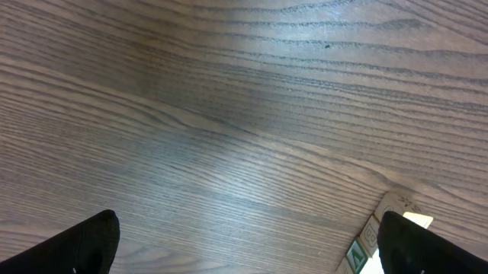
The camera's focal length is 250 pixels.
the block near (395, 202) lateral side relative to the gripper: right
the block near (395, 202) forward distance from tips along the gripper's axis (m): 0.11
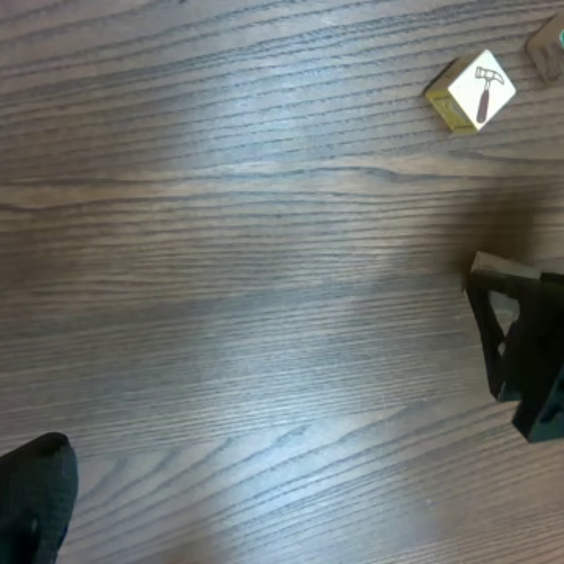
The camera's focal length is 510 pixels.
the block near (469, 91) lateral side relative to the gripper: right
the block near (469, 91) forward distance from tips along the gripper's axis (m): 0.21
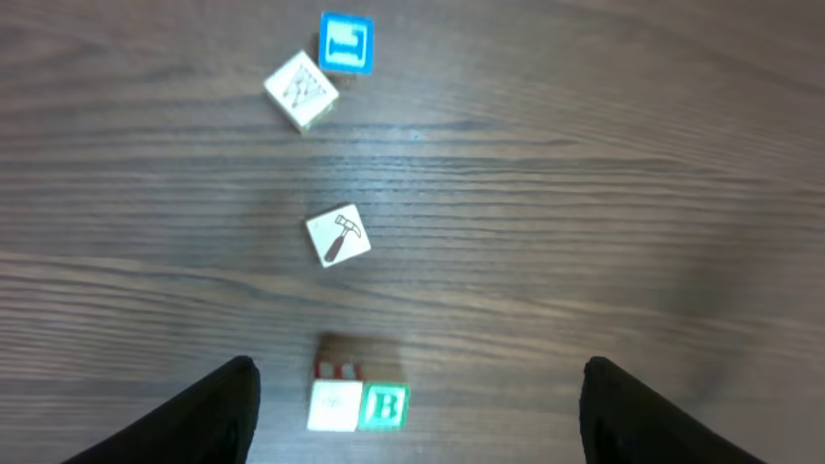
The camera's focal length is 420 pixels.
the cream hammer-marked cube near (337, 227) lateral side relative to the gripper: left
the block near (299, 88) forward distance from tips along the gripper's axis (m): 0.17
